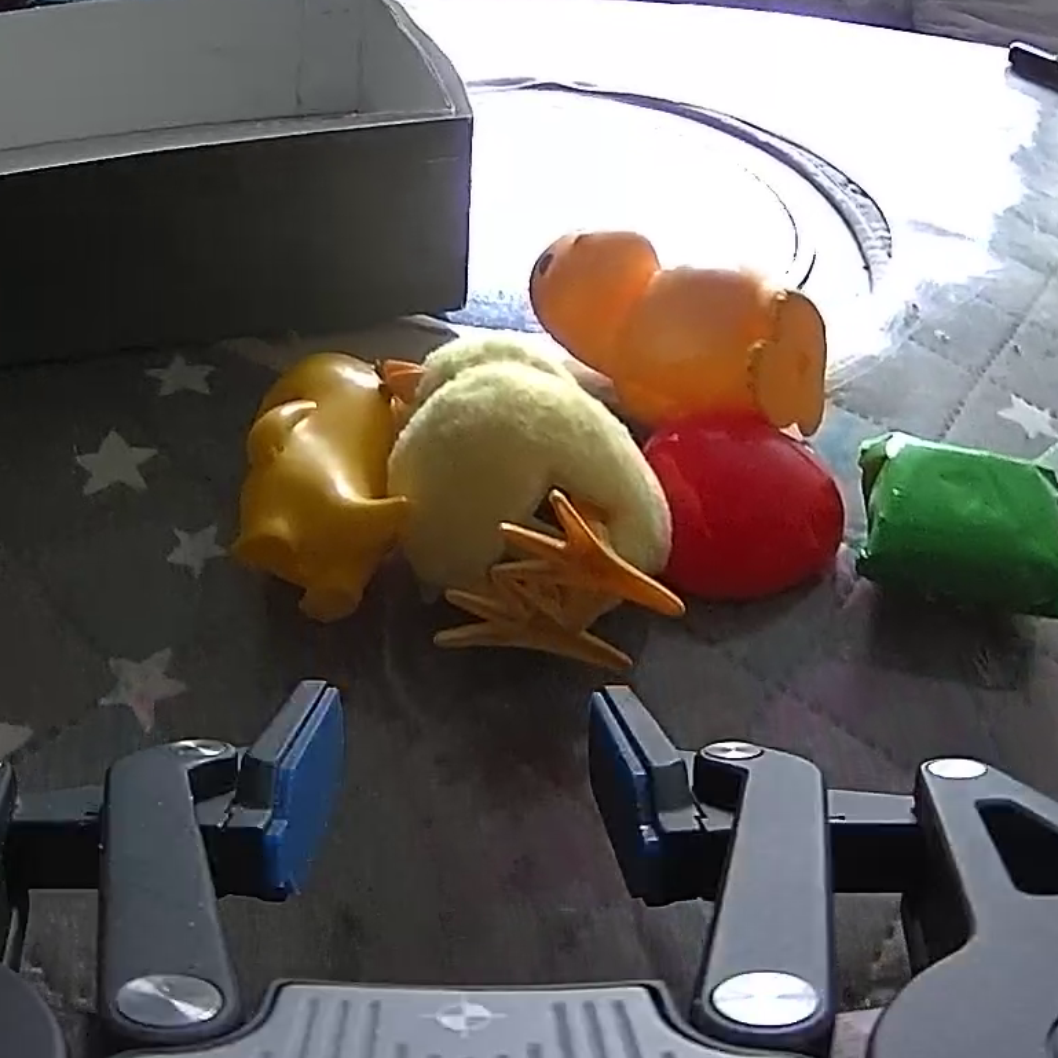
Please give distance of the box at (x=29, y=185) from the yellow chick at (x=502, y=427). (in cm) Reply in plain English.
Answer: Straight-line distance, the box at (x=29, y=185) to the yellow chick at (x=502, y=427): 16.0 centimetres.
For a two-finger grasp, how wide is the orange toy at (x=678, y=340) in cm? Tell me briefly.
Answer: In reality, the orange toy at (x=678, y=340) is 4.5 centimetres wide.
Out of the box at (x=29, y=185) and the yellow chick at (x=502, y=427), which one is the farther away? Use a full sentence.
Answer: When the box at (x=29, y=185) and the yellow chick at (x=502, y=427) are compared by camera distance, the farther is the box.
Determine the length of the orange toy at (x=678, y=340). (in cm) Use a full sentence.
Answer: Measured along its longest side, the orange toy at (x=678, y=340) is about 9.0 centimetres.
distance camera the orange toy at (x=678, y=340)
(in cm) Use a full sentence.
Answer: From where the picture was taken, the orange toy at (x=678, y=340) is about 26.8 centimetres away.
